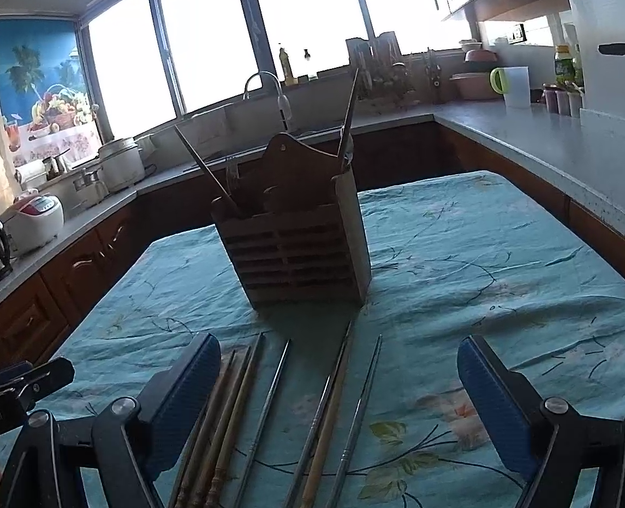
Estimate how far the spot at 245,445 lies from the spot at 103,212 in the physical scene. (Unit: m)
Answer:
1.40 meters.
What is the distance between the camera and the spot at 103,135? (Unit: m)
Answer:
2.05 meters.
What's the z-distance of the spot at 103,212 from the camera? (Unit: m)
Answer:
1.27 meters.
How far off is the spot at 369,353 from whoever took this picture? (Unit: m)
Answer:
0.28 meters.
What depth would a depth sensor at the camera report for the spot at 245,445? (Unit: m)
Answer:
0.23 meters.
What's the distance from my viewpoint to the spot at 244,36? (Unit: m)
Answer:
1.74 meters.
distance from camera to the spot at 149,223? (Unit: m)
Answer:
1.56 meters.
